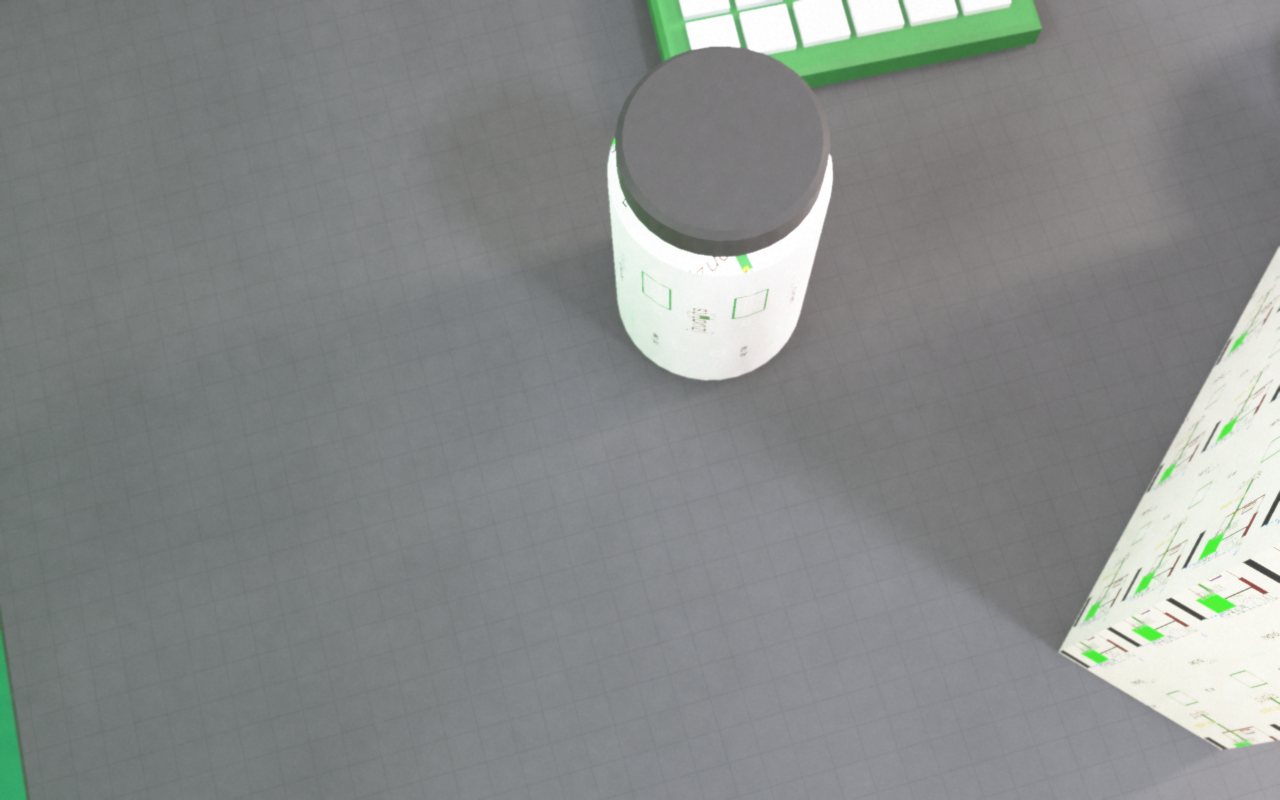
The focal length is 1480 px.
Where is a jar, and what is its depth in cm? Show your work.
Position in the image: (717, 208)
Edge pixels: (611, 213), (824, 213)
Apparent span = 824 - 611 = 213 px
Real span ≈ 5.7 cm
Distance from the camera = focal length * real span / apparent span = 1480 * 5.7 / 213 = 39.6 cm
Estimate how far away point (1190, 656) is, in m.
0.391
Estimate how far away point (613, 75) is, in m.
0.522
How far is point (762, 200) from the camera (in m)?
0.379
